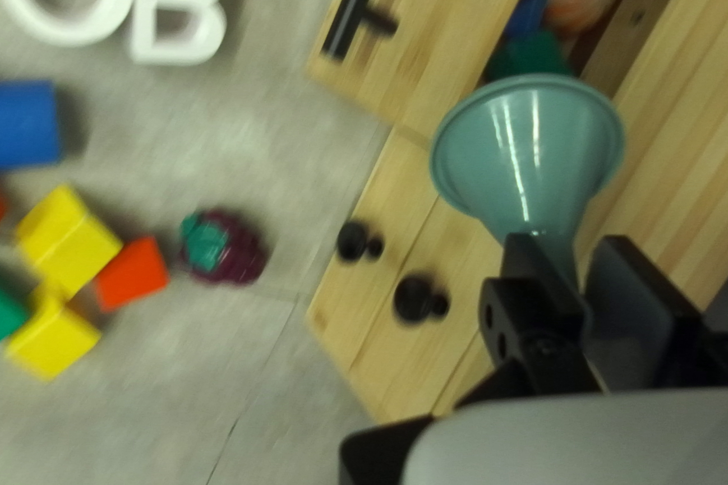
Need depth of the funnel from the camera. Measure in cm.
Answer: 16.3
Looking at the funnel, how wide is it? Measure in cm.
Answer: 4.7
